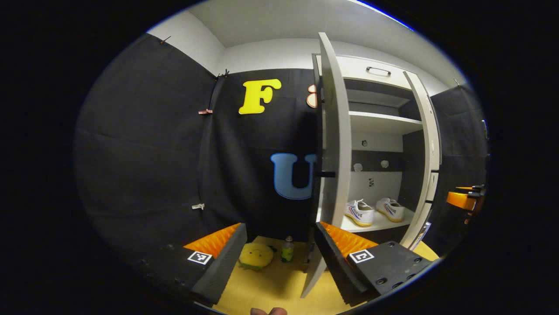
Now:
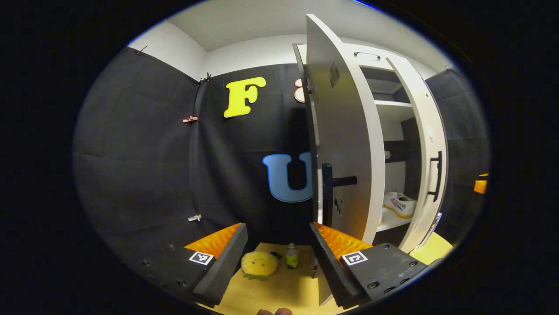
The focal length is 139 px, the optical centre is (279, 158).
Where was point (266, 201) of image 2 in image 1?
[269, 196]
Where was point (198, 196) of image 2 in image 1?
[204, 186]
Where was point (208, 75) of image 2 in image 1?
[227, 71]
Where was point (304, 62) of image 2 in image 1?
[320, 73]
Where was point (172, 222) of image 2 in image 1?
[176, 208]
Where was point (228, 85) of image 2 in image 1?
[245, 84]
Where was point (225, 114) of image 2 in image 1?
[240, 111]
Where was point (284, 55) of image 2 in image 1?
[300, 60]
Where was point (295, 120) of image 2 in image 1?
[305, 124]
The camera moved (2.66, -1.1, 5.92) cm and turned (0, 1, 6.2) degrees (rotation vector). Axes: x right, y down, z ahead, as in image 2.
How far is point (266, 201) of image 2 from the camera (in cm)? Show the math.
Same point in image 1: (269, 196)
Lens distortion: too large to triangulate
Depth by eye ~ 78.0 cm
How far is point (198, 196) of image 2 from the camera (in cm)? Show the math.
Same point in image 1: (204, 186)
Lens distortion: too large to triangulate
Depth by eye ~ 73.2 cm
